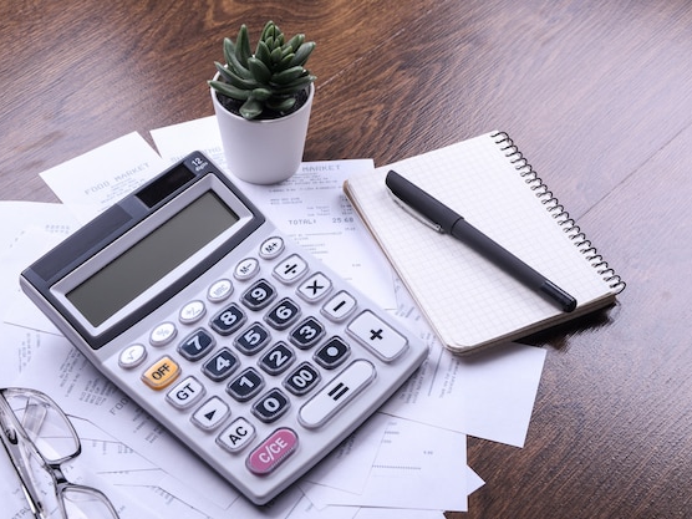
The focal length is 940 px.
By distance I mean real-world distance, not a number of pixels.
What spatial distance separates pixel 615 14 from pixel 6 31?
0.69 m

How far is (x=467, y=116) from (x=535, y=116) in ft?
0.25

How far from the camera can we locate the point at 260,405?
76cm

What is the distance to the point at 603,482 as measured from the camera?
0.78m

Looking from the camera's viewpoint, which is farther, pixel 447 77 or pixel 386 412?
pixel 447 77

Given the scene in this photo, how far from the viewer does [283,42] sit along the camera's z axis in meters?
0.86

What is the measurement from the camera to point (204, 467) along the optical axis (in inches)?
30.1

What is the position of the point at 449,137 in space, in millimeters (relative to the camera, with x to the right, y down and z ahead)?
(111, -130, 997)

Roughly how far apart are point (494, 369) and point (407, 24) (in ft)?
1.46

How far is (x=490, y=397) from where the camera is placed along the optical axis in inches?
32.1

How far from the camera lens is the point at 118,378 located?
2.56 ft

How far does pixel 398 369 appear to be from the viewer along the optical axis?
799 millimetres

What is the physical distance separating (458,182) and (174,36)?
359 millimetres

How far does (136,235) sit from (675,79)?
24.7 inches

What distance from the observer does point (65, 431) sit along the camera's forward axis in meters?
0.79

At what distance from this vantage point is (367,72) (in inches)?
40.6

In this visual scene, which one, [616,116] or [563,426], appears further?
[616,116]

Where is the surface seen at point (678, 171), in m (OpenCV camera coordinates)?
(0.35, -0.09, 0.98)

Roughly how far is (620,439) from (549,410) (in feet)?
0.21

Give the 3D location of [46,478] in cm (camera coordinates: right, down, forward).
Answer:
(-24, 18, 76)
